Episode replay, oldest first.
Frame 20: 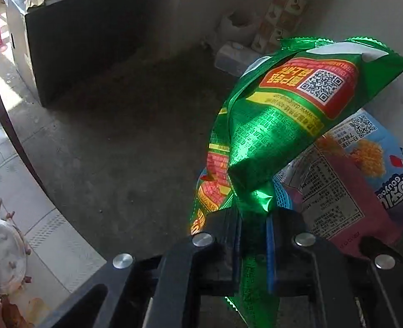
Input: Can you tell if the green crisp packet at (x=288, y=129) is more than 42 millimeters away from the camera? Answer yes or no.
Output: yes
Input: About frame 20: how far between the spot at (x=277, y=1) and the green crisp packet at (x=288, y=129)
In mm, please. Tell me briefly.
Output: Somewhere around 1264 millimeters.
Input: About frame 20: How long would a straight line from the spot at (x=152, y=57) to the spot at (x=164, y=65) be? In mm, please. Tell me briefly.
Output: 86 millimeters
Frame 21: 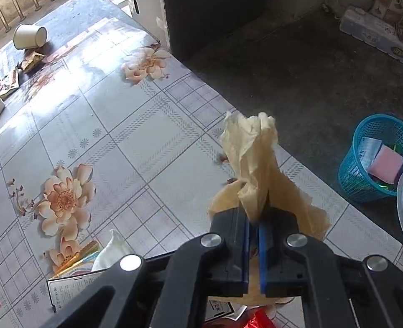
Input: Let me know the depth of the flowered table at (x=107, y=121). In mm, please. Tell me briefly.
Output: Looks like 355 millimeters.
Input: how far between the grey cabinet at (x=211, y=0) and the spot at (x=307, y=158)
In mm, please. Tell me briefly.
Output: 695 millimeters or so.
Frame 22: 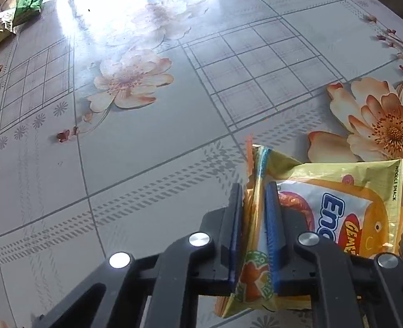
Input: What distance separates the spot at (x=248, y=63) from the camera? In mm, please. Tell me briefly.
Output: It's roughly 183 millimeters from the lens.
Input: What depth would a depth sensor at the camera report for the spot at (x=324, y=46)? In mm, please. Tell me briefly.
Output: 183 millimeters from the camera.
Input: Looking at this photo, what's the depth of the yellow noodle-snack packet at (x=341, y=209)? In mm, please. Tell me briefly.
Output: It's roughly 106 millimeters from the lens.
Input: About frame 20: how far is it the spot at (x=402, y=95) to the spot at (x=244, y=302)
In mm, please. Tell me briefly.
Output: I'd say 1500 millimeters.
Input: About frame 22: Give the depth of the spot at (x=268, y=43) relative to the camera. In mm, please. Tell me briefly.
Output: Depth: 190 millimeters.
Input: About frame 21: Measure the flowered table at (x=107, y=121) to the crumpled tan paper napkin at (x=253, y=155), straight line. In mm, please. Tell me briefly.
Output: Close to 306 millimeters.
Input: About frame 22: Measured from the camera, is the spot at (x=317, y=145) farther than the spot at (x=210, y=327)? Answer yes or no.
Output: yes
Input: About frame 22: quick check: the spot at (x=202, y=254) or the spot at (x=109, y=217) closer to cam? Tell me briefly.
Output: It's the spot at (x=202, y=254).
